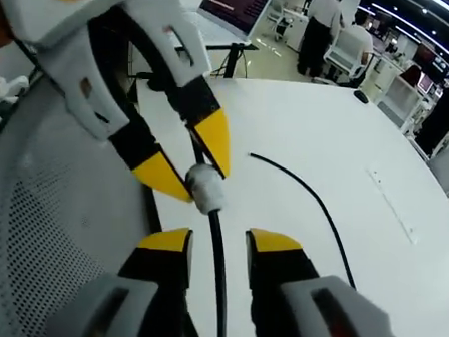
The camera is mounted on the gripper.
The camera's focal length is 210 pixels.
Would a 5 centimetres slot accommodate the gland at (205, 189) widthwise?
yes

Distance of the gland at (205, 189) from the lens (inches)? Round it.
5 inches

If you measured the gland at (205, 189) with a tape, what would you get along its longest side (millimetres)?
32 millimetres

